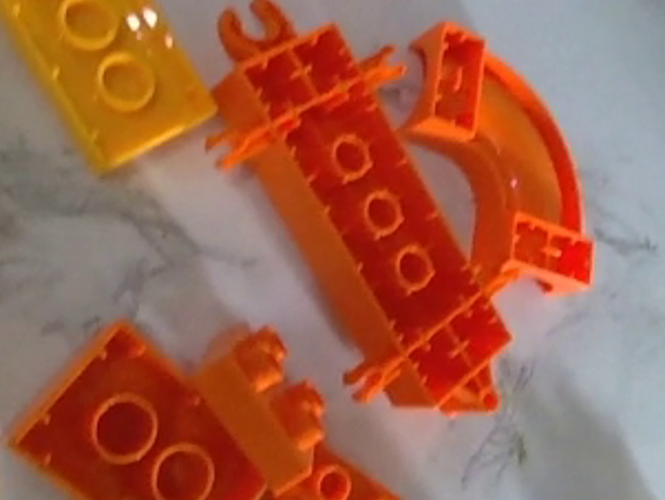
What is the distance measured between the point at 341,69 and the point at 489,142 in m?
0.055

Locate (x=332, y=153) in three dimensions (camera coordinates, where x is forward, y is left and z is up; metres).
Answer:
(0.211, 0.000, 0.024)

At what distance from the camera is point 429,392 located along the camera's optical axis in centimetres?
21.3

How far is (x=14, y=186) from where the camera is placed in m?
0.199

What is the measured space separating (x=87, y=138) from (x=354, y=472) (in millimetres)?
101

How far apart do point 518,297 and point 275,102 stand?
3.93 inches

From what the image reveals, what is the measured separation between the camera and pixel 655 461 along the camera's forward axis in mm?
277

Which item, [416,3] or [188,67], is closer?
[188,67]

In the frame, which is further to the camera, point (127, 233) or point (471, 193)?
point (471, 193)

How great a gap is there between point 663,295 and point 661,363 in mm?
24

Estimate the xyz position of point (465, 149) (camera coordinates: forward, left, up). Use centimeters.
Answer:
(24.9, -3.9, 2.9)

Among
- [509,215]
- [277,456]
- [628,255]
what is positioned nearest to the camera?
[277,456]

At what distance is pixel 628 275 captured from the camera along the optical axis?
285 mm

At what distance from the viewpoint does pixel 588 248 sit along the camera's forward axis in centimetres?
25.4

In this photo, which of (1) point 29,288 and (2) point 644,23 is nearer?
(1) point 29,288

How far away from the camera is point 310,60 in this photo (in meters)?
0.218

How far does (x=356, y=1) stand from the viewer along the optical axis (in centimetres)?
25.0

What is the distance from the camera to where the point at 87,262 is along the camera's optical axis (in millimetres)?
203

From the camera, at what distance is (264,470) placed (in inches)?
7.37

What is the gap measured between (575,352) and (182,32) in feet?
0.496

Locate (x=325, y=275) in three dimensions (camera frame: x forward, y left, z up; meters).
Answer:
(0.221, 0.001, -0.006)

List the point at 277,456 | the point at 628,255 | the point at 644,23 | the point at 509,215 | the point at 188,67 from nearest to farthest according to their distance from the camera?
the point at 277,456 < the point at 188,67 < the point at 509,215 < the point at 628,255 < the point at 644,23

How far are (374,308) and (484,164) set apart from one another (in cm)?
6.4
